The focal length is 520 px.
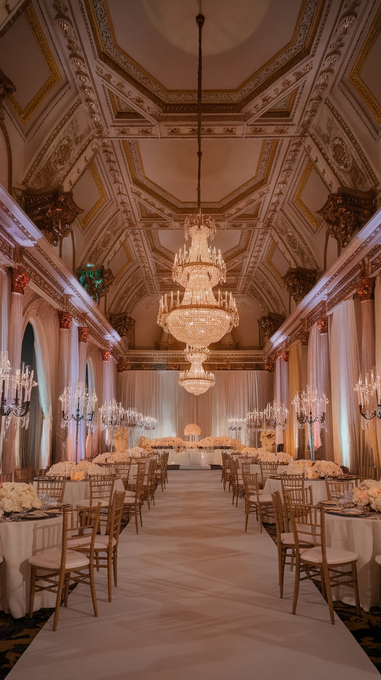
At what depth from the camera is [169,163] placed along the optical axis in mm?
12492

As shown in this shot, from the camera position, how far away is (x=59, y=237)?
11.2 meters

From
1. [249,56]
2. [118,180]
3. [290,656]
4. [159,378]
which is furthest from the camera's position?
[159,378]

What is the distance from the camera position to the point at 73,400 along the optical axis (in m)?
13.4

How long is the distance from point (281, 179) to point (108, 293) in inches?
351

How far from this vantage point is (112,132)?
10.9 m

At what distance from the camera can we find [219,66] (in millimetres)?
9031

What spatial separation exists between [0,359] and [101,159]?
6.03 m

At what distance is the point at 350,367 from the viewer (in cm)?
1111

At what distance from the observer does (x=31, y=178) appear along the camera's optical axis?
32.1ft

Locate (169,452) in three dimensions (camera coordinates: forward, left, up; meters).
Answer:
(22.25, 0.90, -4.85)

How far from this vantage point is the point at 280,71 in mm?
9125

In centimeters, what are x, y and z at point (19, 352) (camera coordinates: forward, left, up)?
(936, 310, -22)

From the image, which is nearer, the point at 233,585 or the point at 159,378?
the point at 233,585

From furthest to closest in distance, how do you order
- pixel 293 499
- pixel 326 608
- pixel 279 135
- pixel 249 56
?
pixel 279 135, pixel 249 56, pixel 293 499, pixel 326 608

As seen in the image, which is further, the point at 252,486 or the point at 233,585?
the point at 252,486

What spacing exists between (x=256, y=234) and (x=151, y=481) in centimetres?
918

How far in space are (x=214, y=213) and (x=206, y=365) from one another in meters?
12.3

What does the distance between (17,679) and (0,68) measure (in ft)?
25.5

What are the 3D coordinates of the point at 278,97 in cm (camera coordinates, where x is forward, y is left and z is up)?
(973, -165, 455)

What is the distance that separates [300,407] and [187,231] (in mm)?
8032

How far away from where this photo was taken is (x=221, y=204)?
14633mm

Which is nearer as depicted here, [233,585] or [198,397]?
[233,585]
